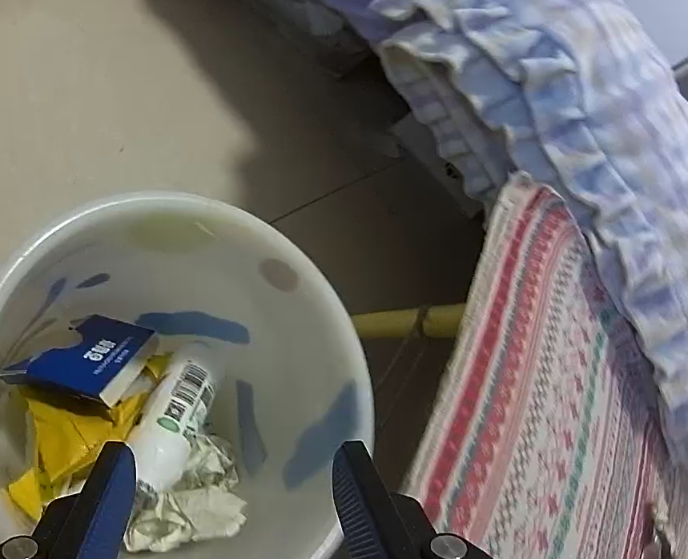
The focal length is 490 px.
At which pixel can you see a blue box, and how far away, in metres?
(91, 359), 0.248 metres

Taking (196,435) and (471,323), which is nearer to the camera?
(196,435)

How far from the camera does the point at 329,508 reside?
0.691 feet

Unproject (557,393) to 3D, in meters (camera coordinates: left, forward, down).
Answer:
(-0.166, 0.345, 0.081)

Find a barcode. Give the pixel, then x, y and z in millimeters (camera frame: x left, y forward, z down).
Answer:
(191, 384), at (89, 273, 62)

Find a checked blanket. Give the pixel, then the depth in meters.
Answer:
[610,149], 0.415 meters

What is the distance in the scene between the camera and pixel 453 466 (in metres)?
0.246

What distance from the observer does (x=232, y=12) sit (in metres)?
0.777

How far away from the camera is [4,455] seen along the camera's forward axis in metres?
0.181

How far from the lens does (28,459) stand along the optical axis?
0.195m

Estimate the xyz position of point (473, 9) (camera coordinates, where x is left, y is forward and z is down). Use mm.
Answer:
(-135, 409, -255)

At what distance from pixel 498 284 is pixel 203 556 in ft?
0.838

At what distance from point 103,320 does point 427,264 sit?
62.6 centimetres

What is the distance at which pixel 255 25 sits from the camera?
31.55 inches

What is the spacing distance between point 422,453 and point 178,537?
139mm

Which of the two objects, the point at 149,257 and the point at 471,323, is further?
the point at 471,323

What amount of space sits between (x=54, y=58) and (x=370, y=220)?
20.64 inches

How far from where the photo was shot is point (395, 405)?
27.12 inches

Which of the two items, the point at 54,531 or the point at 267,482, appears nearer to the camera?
the point at 54,531

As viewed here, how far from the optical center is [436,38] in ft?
1.414

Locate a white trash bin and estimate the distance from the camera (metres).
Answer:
(315, 300), 0.240 metres
